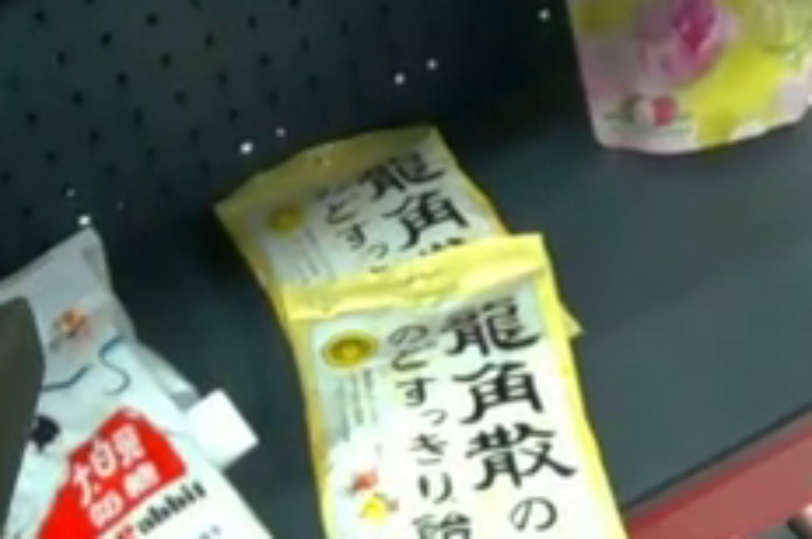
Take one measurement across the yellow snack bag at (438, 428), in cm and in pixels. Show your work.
Real size ≈ 12.0 cm
Opposite edges: (315, 457), (577, 397)
Size in the image = √((577 - 315)² + (457 - 397)²) = 269 px
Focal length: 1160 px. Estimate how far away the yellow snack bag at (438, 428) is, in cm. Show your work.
Distance = focal length × real size / size in the image = 1160 × 12.0 / 269 = 51.7 cm
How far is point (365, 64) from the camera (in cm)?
63.3
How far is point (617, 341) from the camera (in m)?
0.566
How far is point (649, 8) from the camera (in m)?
0.586
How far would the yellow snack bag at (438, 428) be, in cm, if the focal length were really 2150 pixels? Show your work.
Distance = focal length × real size / size in the image = 2150 × 12.0 / 269 = 95.9 cm
